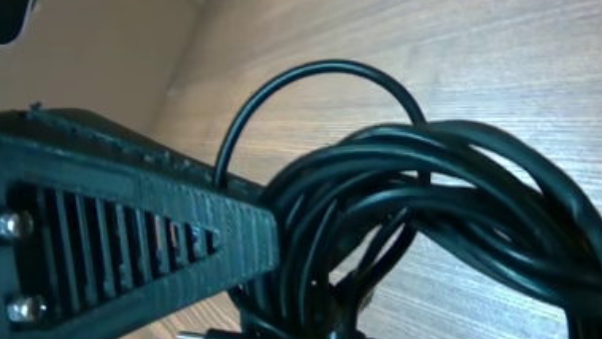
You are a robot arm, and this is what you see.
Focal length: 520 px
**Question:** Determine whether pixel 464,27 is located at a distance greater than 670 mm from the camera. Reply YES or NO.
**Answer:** NO

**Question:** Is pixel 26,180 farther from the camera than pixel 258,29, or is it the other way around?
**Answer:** pixel 258,29

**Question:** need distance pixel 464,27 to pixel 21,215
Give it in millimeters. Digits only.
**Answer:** 317

